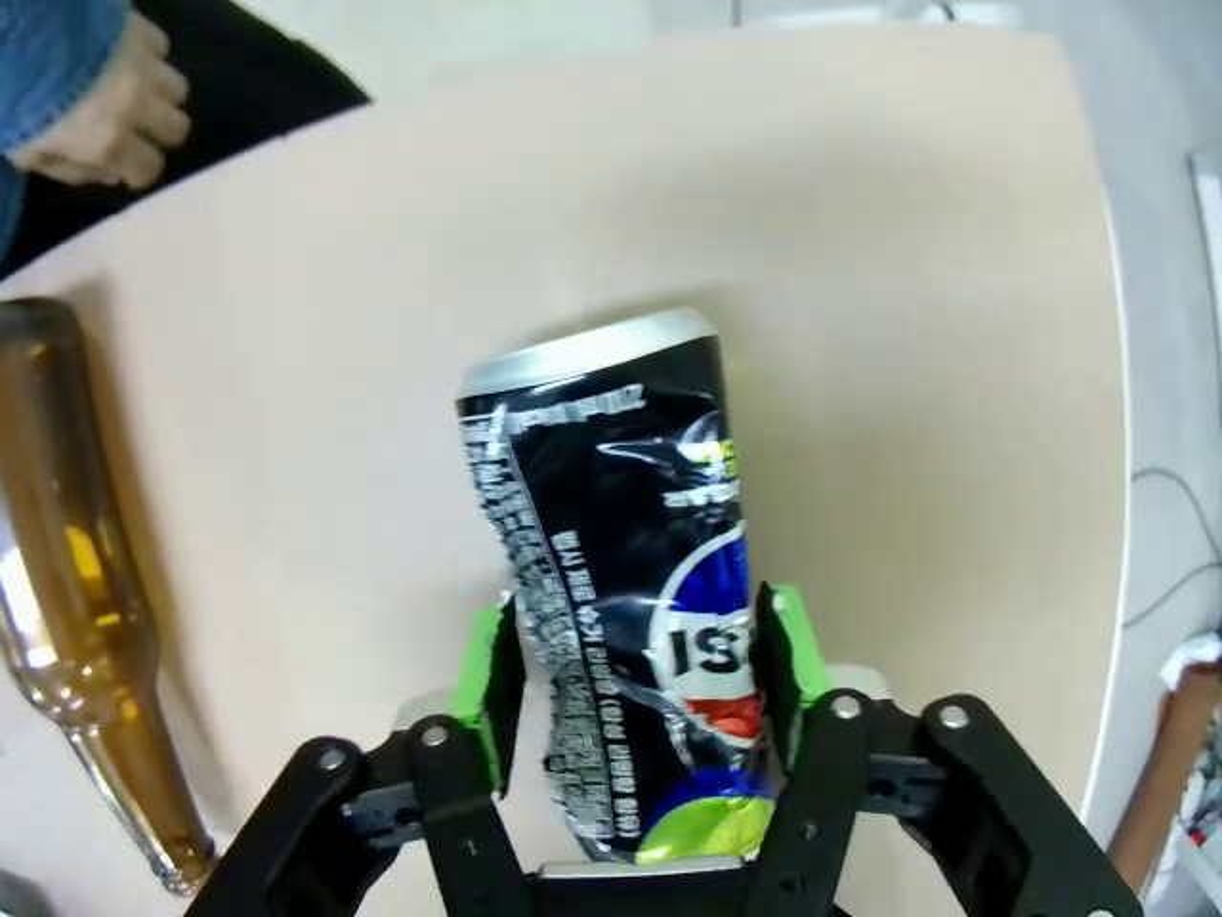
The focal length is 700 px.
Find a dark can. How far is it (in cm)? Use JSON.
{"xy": [596, 434], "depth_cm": 11.3}
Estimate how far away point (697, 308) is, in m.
0.157
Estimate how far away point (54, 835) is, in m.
0.272
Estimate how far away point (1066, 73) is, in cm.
12.5
